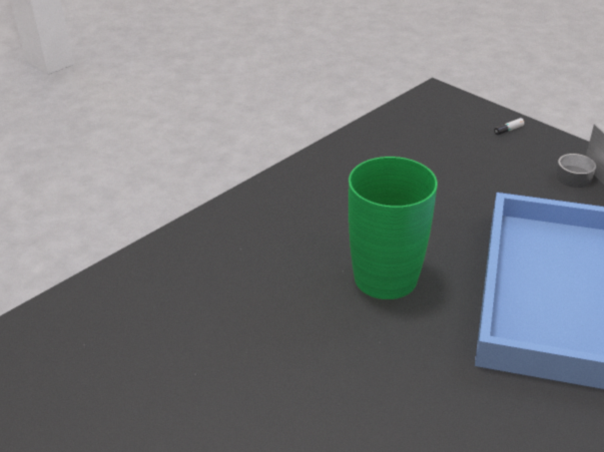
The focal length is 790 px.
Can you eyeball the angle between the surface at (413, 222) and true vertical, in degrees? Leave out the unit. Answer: 1
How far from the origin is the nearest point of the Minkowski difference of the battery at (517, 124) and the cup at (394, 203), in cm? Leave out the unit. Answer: 29
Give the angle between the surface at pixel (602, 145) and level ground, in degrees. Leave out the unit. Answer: 90
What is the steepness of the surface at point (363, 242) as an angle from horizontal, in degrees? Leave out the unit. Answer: 87
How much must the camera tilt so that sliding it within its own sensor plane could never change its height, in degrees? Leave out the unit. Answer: 52
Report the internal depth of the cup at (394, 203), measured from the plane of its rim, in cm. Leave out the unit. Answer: 12
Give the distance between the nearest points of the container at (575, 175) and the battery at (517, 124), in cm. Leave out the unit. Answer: 10
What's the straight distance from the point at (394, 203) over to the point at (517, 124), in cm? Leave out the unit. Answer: 32
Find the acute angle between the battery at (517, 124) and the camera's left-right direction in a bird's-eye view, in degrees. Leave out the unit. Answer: 32
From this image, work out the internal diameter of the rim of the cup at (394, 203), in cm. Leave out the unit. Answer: 8
